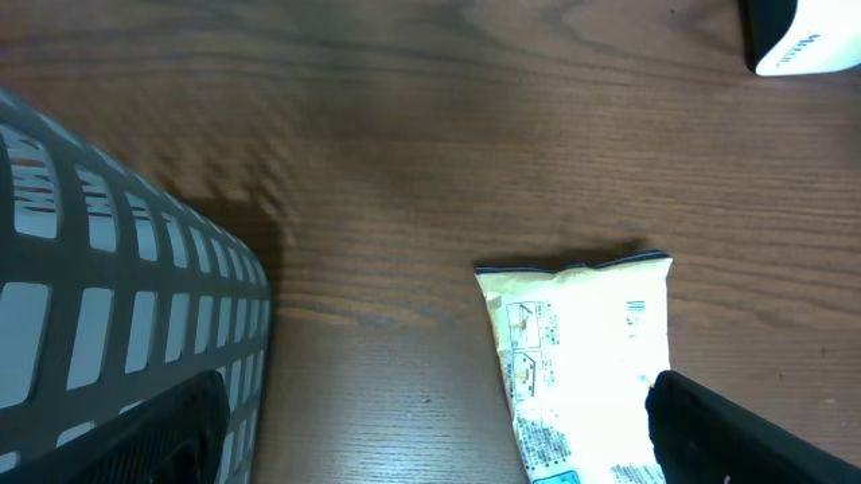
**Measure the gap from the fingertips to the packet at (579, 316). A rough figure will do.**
21 centimeters.

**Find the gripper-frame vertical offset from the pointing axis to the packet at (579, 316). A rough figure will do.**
Down: 10 centimeters.

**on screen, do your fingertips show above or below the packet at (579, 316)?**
Below.

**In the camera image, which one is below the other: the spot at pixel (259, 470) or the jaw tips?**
The spot at pixel (259, 470).

